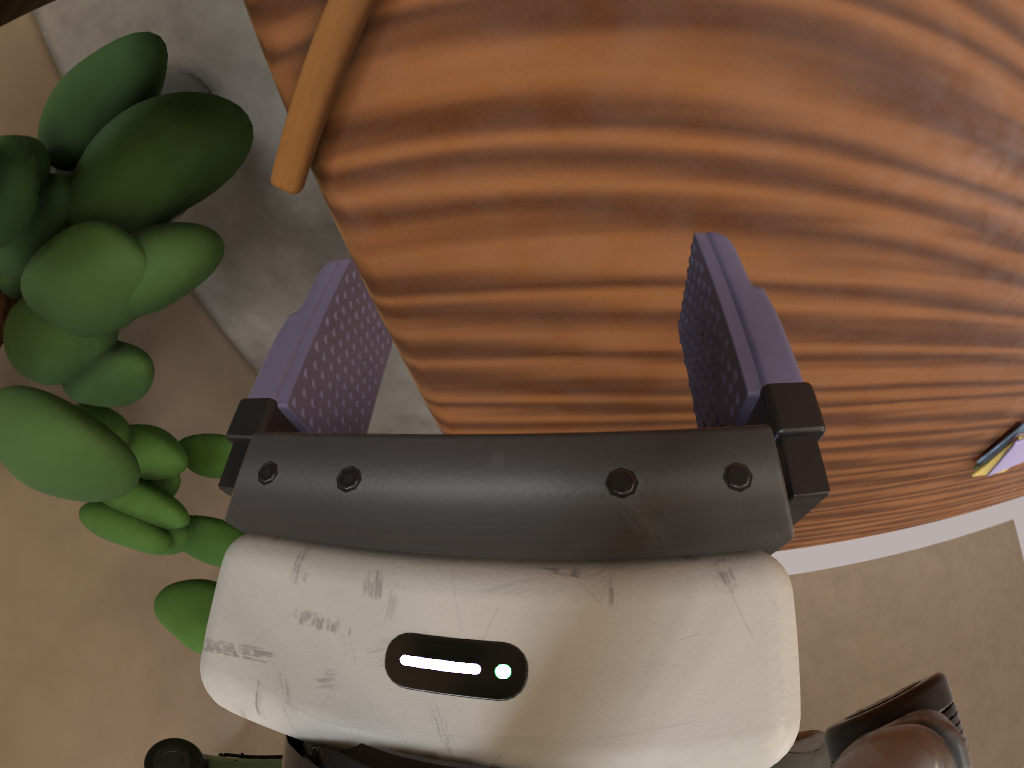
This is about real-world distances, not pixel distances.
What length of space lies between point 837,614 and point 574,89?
268.09 inches

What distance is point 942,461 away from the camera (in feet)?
1.58

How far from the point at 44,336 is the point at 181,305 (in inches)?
43.20

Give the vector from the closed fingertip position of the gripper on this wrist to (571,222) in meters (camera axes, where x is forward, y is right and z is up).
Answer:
(0.124, 0.032, 0.069)

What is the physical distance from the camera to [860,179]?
19.4 centimetres

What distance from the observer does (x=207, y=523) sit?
0.80 meters

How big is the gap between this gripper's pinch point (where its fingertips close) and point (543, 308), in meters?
0.19

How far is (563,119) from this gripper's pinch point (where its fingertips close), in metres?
0.13

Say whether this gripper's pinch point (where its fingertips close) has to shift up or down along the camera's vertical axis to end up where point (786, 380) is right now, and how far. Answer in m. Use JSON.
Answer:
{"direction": "down", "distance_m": 0.027}

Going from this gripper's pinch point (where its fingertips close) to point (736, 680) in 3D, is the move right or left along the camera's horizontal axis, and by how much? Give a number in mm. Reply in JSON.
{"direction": "right", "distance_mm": 25}

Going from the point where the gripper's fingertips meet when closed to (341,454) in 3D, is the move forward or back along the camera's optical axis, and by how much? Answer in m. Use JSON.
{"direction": "back", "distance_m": 0.056}

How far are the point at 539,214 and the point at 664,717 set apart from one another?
0.25 metres

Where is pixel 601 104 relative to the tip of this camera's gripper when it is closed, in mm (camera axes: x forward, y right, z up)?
(63, 42, 113)

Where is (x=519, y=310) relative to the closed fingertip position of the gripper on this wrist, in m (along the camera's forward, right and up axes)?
(0.188, 0.002, 0.025)

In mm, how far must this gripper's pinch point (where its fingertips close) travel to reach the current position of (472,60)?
139

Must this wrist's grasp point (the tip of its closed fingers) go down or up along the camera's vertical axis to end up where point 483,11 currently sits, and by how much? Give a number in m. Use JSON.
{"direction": "up", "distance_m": 0.144}

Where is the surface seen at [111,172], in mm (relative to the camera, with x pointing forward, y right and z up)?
(321, -453, 239)

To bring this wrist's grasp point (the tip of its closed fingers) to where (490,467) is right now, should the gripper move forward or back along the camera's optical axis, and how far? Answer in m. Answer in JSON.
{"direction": "back", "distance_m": 0.061}

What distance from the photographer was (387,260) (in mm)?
284

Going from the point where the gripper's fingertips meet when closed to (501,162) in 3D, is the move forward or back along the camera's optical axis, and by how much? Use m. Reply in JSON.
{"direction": "forward", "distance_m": 0.095}
